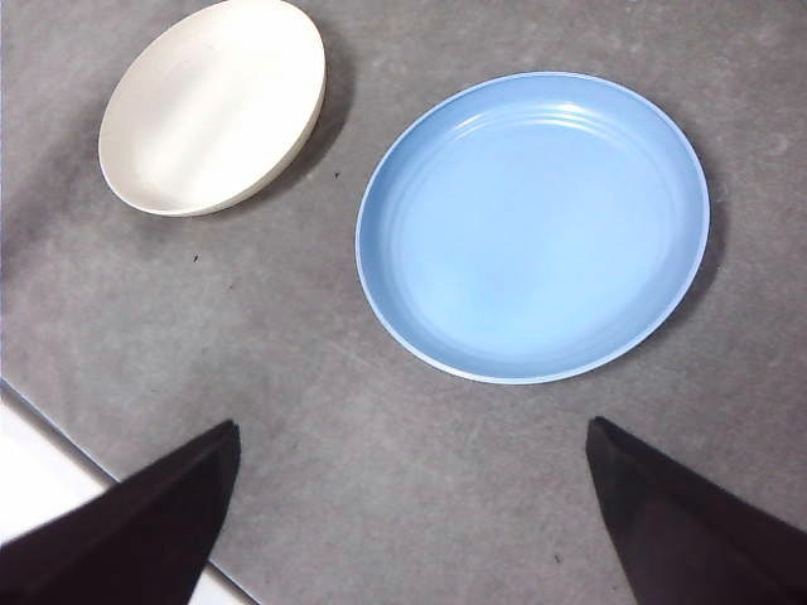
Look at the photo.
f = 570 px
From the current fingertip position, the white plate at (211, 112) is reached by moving 16.5 centimeters to the left, 4.7 centimeters up and 38.6 centimeters forward.
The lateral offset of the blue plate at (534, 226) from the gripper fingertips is 7.3 centimeters to the right.
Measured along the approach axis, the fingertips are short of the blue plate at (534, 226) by 23.3 centimeters.
